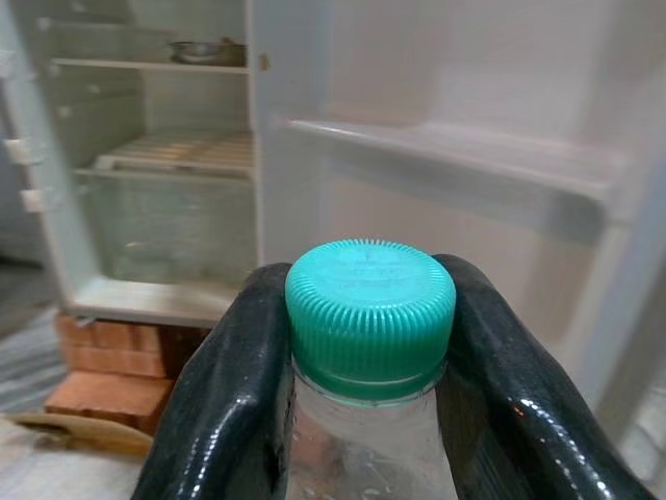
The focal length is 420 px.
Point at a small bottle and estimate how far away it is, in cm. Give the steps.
Pixel: (370, 304)
Edges: (296, 370), (443, 369)
Span in the image = sqrt((443 - 296)^2 + (370 - 369)^2) = 147 px
Actual span: about 2.5 cm
Depth = focal length * actual span / span in the image = 420 * 2.5 / 147 = 7.1 cm
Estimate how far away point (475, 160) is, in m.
0.302
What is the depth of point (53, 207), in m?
0.690
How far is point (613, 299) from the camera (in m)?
0.271
